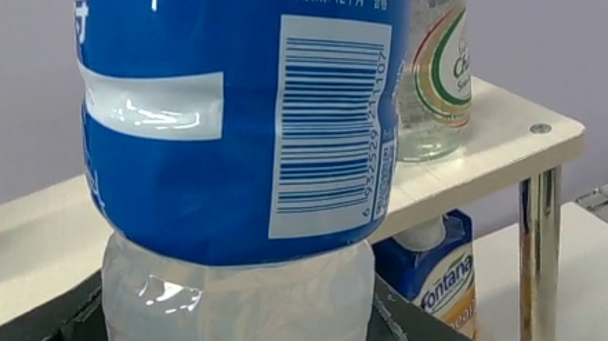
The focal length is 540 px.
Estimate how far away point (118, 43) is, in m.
0.079
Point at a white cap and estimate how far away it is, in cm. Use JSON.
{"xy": [426, 236], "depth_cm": 35.0}
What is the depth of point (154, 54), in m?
0.077
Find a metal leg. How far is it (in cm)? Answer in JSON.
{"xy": [539, 192], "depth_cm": 33.6}
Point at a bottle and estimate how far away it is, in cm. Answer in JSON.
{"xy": [435, 89], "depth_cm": 29.6}
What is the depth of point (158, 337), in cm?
9.2
